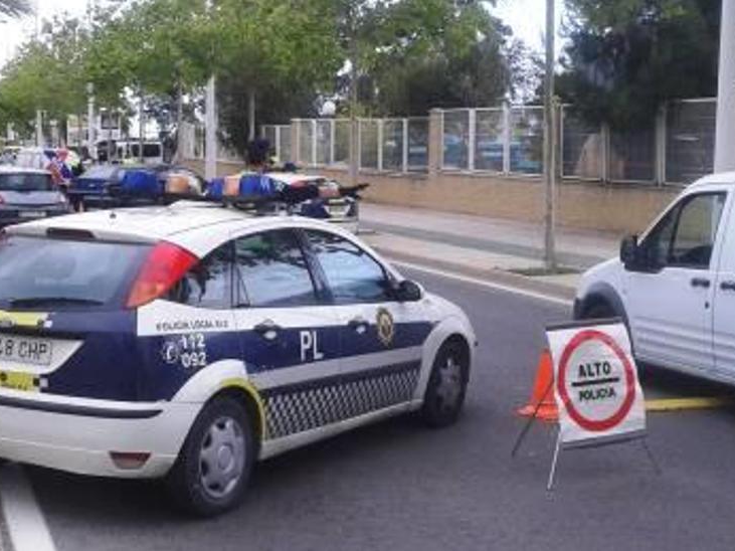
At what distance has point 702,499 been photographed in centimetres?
755

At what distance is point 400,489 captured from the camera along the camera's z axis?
7.68 m

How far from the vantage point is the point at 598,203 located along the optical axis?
27.8 metres

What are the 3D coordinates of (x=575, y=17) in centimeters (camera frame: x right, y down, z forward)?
(389, -482, 2697)

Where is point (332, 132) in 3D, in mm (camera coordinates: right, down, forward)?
(-1061, -4315, 43368)

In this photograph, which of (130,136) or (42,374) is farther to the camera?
(130,136)

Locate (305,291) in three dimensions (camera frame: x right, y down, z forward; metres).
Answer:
(-0.34, 0.08, 7.85)

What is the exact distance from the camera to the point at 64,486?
7644 millimetres

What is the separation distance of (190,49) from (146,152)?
27.3 m

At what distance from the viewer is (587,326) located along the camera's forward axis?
8.03 m

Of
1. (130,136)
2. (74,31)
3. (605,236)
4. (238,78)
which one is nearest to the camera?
(605,236)

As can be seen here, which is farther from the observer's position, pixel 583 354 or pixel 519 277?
pixel 519 277

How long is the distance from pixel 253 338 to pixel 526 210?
24.0 metres

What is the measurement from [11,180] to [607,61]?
11.7 metres

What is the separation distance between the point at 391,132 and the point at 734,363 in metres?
30.0

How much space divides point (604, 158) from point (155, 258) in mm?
21592

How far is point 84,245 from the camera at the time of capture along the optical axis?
7.28 meters

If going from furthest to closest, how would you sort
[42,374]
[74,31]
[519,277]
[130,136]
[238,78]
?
[130,136]
[74,31]
[238,78]
[519,277]
[42,374]

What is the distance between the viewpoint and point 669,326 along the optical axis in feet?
33.4

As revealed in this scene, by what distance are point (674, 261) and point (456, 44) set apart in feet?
63.2

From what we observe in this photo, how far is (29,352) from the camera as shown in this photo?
685 centimetres

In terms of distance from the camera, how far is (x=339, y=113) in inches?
2232

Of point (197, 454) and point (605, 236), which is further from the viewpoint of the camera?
point (605, 236)
